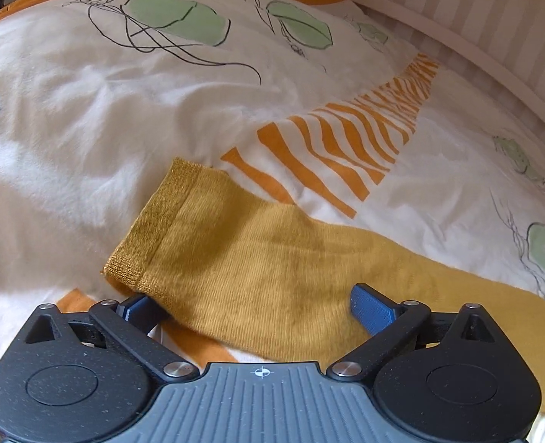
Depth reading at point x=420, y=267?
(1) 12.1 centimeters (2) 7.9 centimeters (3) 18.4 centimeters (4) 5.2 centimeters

(3)

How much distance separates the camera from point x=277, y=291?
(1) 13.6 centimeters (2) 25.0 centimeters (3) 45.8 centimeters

(1)

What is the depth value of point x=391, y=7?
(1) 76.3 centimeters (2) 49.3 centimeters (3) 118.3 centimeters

(1)

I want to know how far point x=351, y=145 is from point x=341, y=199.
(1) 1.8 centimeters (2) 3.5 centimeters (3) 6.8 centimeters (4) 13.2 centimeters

(3)

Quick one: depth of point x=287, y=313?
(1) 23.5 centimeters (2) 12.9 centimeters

(2)

